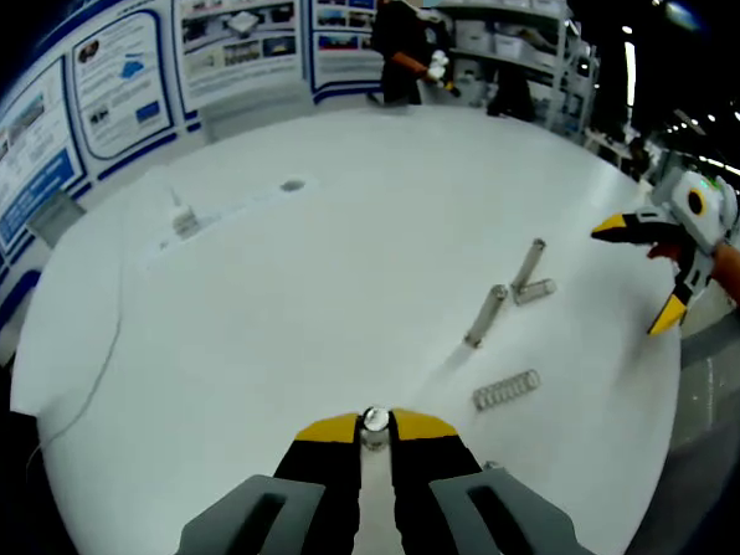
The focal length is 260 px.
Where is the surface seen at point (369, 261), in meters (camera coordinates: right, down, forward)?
(-0.001, -0.016, 0.255)

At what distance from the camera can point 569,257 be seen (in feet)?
0.89

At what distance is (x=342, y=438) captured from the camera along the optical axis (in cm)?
7.9

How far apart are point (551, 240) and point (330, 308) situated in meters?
0.30

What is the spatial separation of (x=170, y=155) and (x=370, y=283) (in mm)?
1989

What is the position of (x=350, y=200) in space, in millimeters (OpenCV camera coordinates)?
(-25, -102, 339)

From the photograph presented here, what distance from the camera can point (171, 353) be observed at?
17.5 cm

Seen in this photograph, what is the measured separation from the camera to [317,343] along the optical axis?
191mm

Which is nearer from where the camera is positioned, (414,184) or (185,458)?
(185,458)

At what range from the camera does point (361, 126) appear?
66.8cm

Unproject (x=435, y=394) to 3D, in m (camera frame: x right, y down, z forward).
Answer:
(0.045, 0.079, 0.163)

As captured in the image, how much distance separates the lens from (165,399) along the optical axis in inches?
5.73

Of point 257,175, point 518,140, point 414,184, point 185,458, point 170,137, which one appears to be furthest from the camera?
point 170,137

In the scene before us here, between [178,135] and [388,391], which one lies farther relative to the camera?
[178,135]

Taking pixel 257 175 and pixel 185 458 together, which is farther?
pixel 257 175

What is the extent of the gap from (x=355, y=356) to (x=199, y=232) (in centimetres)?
27.3

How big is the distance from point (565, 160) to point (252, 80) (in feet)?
6.43

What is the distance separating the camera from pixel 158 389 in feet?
0.49

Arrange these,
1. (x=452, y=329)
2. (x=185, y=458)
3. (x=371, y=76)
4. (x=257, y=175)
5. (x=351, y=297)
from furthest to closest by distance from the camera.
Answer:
1. (x=371, y=76)
2. (x=257, y=175)
3. (x=351, y=297)
4. (x=452, y=329)
5. (x=185, y=458)

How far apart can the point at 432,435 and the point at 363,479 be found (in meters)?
0.08

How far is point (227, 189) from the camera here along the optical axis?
387 mm

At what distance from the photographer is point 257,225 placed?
302 millimetres

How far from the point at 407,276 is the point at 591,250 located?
11.78 inches
